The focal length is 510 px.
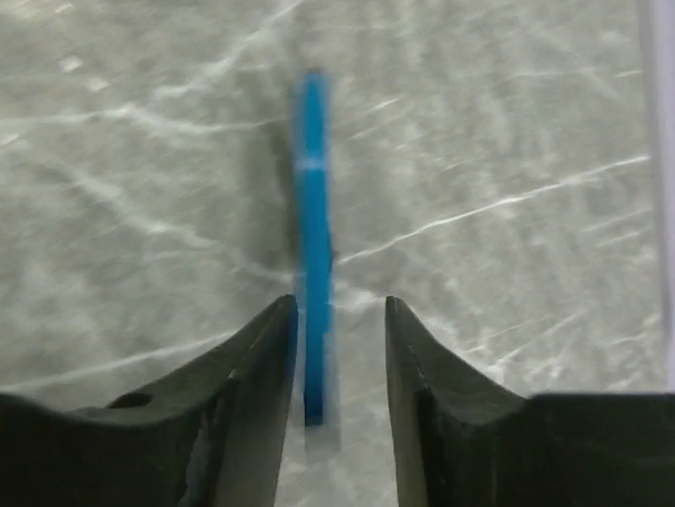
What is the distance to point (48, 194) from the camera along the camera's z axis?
0.650 ft

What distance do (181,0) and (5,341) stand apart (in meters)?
0.153

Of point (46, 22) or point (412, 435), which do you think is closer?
point (412, 435)

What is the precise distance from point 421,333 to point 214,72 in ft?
0.510

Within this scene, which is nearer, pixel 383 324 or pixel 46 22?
pixel 46 22

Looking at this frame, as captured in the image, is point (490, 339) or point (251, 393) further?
point (490, 339)

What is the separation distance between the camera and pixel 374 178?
26.9 centimetres

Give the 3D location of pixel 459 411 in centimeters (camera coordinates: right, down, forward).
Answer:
(1.7, 2.2, 7.0)

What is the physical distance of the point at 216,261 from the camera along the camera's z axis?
238 millimetres

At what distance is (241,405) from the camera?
97mm

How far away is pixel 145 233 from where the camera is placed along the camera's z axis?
0.720 feet

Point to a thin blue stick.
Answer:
[311,200]

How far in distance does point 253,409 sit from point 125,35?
16.1cm

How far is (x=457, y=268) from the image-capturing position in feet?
1.033

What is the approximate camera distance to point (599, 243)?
0.385m

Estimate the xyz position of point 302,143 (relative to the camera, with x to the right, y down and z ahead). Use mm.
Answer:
(-16, -53, 242)

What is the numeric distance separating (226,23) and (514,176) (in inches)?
7.84

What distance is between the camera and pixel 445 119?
282 mm
